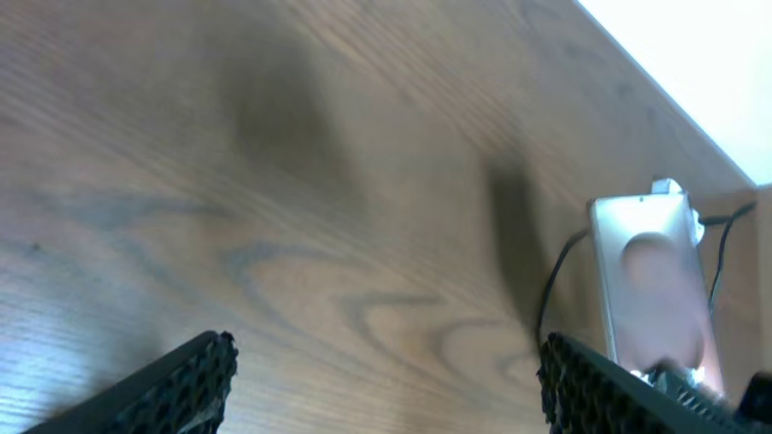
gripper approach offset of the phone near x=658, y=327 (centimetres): 13.6
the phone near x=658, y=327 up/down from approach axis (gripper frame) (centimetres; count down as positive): 11.3
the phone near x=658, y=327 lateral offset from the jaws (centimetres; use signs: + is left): -18.5
